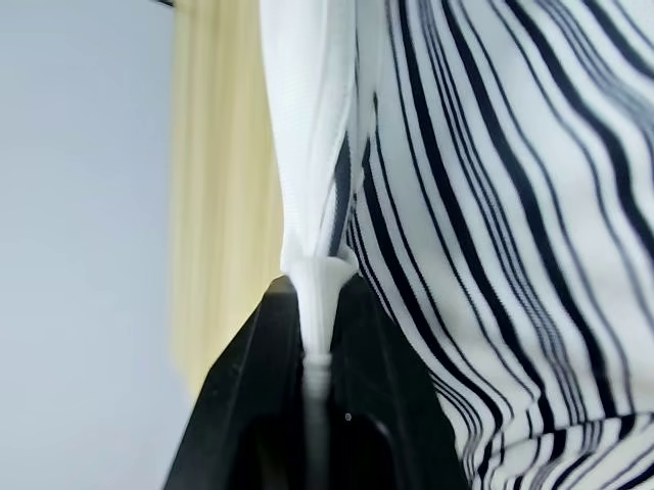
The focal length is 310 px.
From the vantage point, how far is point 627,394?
0.115m

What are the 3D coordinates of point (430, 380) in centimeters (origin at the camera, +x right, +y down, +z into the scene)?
(1.9, 2.2, 5.7)

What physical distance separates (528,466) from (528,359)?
0.164 feet

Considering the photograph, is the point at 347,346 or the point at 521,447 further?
the point at 521,447

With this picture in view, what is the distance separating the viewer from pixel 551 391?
0.134 m

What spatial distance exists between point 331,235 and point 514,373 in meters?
0.128

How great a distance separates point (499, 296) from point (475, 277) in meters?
0.014

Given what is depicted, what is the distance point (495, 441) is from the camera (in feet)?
0.505

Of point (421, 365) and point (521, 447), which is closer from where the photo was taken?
point (421, 365)

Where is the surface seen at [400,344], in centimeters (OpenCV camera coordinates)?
(1.4, 1.6, 5.9)

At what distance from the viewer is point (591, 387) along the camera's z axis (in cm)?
12.3

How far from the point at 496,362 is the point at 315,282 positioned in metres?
0.128

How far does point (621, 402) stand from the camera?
116 mm

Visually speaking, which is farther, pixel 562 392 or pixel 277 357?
pixel 562 392

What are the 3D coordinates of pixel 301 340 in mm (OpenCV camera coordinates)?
(-5, 16, 62)

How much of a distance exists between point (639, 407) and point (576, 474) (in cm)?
4.0

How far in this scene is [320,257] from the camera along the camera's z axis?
0.069 metres

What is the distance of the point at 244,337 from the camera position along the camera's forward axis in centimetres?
6.0

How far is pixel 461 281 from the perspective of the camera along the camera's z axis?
0.161 m

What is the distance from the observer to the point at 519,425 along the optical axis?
14.5 cm
